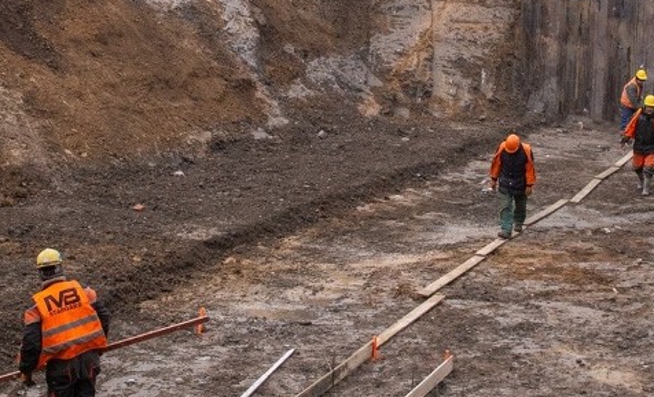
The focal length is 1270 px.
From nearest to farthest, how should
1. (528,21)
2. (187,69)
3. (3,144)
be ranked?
(3,144) → (187,69) → (528,21)

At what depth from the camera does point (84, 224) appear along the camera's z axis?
14.7 metres

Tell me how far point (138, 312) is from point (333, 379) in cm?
289

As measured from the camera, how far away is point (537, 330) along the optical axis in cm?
1176

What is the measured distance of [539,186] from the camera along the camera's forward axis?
1889 cm

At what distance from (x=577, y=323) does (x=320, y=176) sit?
6887mm

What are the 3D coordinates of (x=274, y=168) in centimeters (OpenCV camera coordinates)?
(-77, -44, 1870)

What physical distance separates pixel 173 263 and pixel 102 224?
162 centimetres

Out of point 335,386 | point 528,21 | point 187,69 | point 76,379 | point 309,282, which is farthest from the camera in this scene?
point 528,21

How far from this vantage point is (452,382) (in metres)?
10.4

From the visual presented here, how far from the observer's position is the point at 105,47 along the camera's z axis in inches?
771

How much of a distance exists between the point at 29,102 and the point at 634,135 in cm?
839

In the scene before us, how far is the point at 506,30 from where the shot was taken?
2553 cm

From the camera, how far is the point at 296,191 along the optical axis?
1717cm

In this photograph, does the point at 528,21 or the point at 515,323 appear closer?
the point at 515,323

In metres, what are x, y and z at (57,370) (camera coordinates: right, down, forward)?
(-1.77, 1.13, 8.51)

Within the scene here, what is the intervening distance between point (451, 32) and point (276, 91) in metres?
4.97

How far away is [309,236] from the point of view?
15.5 meters

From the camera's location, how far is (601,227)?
1616cm

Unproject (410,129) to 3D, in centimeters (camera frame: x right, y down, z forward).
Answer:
(149, -123, 2271)

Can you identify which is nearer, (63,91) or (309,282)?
(309,282)

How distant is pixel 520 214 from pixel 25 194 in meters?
6.05

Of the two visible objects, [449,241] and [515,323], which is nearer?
[515,323]
